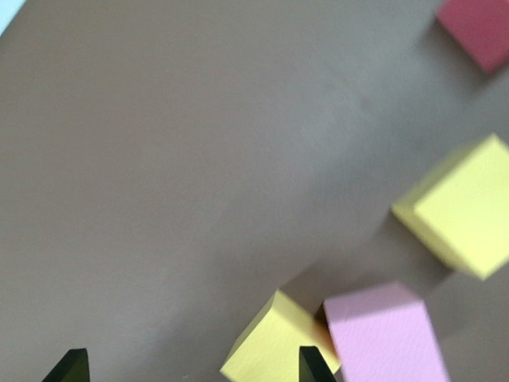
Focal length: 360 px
To reach the pink block near x=380, y=328 from the image centre, should the gripper move away from or towards the image's right edge? -> towards
Suppose I mirror this picture across its horizontal axis. Would the pink block near x=380, y=328 then appear on the left or right? -> right
